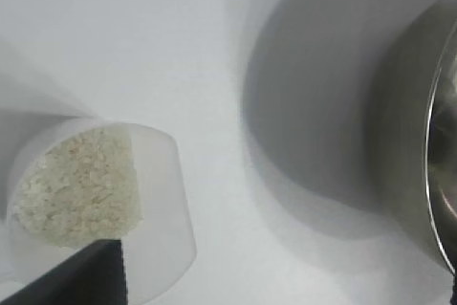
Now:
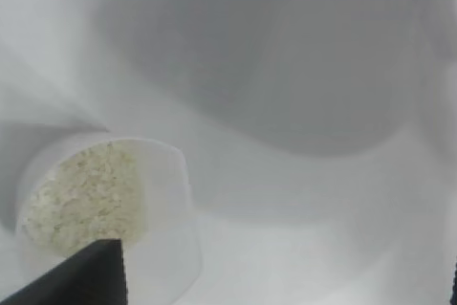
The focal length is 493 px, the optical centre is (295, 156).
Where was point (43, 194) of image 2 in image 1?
[35, 182]
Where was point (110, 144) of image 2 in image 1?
[102, 132]
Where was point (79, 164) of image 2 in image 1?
[71, 152]
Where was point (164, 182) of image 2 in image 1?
[158, 170]
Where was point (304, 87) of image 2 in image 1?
[299, 74]
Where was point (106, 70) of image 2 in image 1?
[98, 56]
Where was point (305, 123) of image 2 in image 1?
[300, 111]
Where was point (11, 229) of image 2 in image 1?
[2, 219]
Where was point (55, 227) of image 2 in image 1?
[48, 215]
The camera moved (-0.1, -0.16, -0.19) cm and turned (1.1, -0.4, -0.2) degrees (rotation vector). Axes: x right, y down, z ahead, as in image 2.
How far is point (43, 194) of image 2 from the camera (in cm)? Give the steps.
Same point in image 1: (35, 182)
Lens distortion: small
Without the rotation = (35, 182) rotated by (-1.1, 0.4, 0.2) degrees = (39, 190)
Shift in x = 39 - 43 = -4 px, too small to triangulate
Depth by eye ~ 22.8 cm
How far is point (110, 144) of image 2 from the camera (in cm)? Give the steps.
Same point in image 1: (102, 132)
Lens distortion: small
Without the rotation = (102, 132) rotated by (-1.1, 0.4, 0.2) degrees = (106, 141)
Shift in x = 106 - 110 = -4 px, too small to triangulate
Depth by eye ~ 23.7 cm
